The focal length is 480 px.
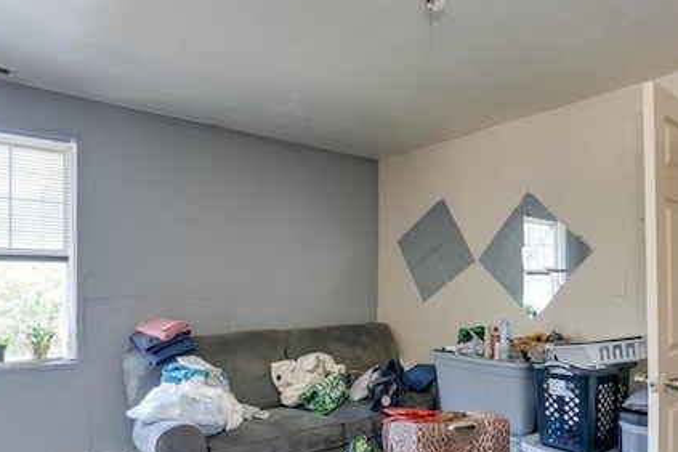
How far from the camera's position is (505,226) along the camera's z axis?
11.2 ft

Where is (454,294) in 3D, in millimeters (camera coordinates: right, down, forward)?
(931, 552, 3742)

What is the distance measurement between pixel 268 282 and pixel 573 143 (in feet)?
7.91

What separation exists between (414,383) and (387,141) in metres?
1.95

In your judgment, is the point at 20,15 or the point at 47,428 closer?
the point at 20,15

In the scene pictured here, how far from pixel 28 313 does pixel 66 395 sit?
54 centimetres

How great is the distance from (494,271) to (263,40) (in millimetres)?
2213

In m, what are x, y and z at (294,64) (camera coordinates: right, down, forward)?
(-0.23, -0.84, 2.63)

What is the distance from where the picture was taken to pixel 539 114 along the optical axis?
3255 millimetres

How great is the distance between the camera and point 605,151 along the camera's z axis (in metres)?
2.88

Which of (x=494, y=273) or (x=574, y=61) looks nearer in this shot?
(x=574, y=61)

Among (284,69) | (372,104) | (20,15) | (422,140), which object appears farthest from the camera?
(422,140)

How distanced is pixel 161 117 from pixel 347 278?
1.96 metres

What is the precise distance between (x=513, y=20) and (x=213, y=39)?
4.50 ft

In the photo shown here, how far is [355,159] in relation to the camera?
4454mm

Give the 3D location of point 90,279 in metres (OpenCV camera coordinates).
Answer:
(-1.55, 0.35, 3.07)

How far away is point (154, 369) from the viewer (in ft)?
9.68

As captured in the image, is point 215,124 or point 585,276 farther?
point 215,124

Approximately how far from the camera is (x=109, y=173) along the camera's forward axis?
3214mm

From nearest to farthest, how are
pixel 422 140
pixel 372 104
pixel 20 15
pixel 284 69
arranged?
pixel 20 15 < pixel 284 69 < pixel 372 104 < pixel 422 140

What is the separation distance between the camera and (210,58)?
8.47 ft

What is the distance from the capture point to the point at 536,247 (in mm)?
3191

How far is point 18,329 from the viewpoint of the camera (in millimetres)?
2887
